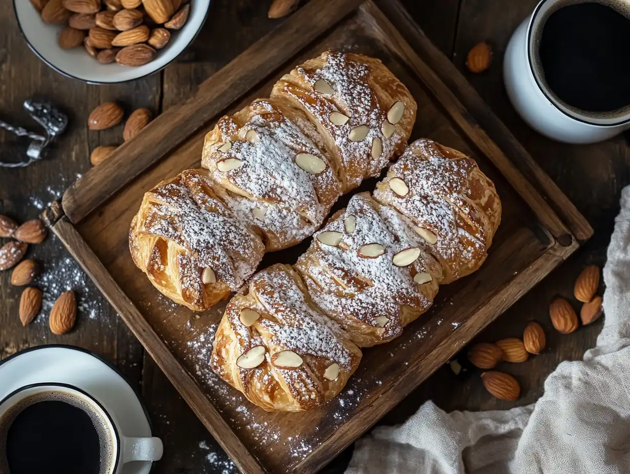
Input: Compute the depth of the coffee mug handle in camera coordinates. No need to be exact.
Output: Around 0.46 metres.
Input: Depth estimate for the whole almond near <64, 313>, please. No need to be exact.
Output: Around 0.50 metres.
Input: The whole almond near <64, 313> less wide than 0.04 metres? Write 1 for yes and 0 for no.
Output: 1
